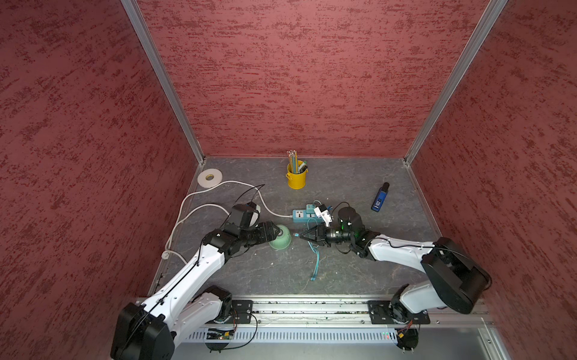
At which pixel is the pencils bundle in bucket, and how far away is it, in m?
(293, 169), 1.042 m
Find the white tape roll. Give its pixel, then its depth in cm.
(206, 180), 112.5 cm
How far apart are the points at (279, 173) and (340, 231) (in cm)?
53.8
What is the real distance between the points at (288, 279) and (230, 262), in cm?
24.3
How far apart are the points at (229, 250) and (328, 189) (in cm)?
64.6
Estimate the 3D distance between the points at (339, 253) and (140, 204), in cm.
77.7
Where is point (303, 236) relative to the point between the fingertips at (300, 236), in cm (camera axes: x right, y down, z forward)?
1.1, 0.0, -1.0
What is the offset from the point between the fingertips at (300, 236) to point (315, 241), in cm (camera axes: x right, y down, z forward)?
5.2, 0.5, -4.8
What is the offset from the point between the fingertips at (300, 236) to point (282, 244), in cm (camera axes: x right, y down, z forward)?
-6.5, 3.4, 1.9
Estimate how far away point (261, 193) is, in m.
1.07
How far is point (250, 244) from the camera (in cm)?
69.9
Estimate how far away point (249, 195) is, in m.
1.07
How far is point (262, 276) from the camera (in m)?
0.83
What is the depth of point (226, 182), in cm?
111.0
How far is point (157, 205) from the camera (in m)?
0.89
